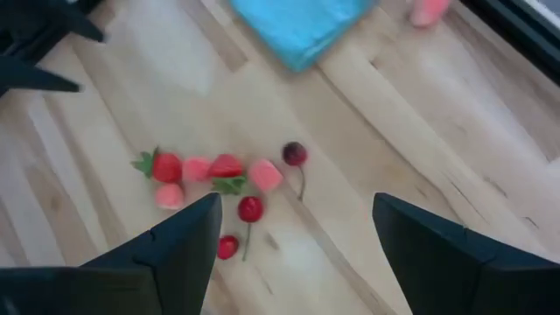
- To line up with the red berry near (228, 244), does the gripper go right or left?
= left
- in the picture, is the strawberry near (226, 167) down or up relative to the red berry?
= up
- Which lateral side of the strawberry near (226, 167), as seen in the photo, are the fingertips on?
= right
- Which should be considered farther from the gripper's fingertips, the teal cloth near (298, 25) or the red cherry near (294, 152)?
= teal cloth
